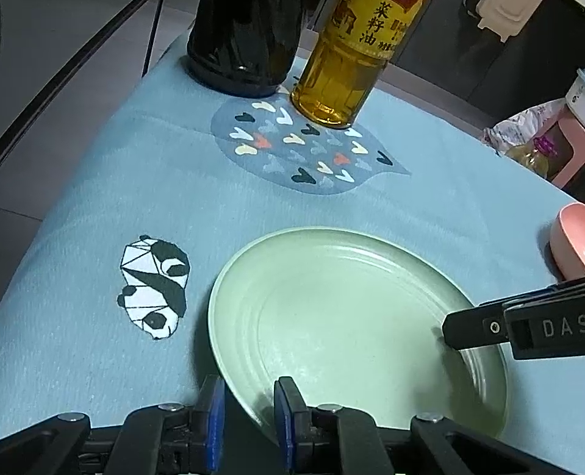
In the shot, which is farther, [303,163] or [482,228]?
[482,228]

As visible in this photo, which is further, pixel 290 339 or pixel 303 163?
pixel 303 163

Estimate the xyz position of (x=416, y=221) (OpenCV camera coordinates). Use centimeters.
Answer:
(8.8, -1.2, 31.5)

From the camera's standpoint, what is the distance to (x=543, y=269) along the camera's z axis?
13.99 inches

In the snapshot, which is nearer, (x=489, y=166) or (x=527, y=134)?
(x=489, y=166)

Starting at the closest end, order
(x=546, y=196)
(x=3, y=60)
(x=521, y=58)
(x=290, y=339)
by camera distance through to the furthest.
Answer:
(x=290, y=339) → (x=3, y=60) → (x=546, y=196) → (x=521, y=58)

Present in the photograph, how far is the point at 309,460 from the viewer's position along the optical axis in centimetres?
10.1

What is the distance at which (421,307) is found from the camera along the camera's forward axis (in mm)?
227

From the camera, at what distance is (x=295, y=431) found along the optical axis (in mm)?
107

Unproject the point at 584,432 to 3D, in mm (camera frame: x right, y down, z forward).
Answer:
(213, 130, 256)

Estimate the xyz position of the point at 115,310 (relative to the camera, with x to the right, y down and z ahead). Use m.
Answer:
(-0.077, 0.031, 0.187)

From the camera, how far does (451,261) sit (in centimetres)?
30.3

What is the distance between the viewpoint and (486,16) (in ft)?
4.49

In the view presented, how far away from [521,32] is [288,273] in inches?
68.36

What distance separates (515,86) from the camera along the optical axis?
165.3 cm

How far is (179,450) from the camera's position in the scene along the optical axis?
0.10 m

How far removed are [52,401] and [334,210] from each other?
196 millimetres

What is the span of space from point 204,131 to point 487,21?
1496 millimetres

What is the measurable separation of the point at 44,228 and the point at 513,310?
218mm

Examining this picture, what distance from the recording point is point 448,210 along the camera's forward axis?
0.34 metres

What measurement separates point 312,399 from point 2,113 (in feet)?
1.12

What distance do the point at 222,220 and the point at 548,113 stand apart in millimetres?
1483

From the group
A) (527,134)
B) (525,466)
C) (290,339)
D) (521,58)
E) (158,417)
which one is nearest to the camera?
(525,466)
